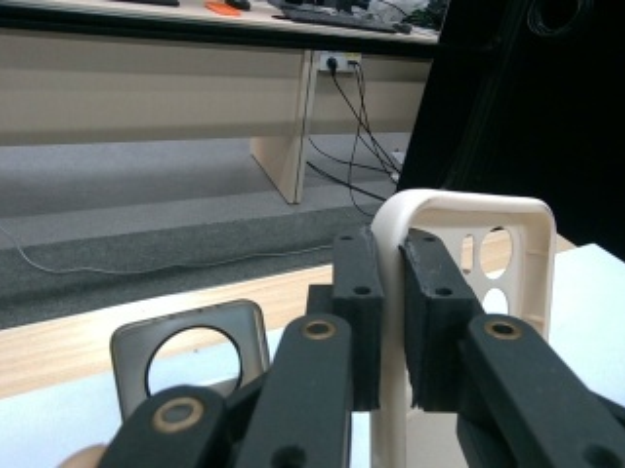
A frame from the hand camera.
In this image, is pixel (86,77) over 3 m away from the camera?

Nope.

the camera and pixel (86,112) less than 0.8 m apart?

Nope.

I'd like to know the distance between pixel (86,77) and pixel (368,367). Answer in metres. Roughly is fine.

1.6

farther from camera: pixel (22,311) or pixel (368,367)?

pixel (22,311)

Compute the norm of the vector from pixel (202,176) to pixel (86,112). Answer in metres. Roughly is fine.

0.7

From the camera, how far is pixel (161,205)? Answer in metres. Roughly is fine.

1.8

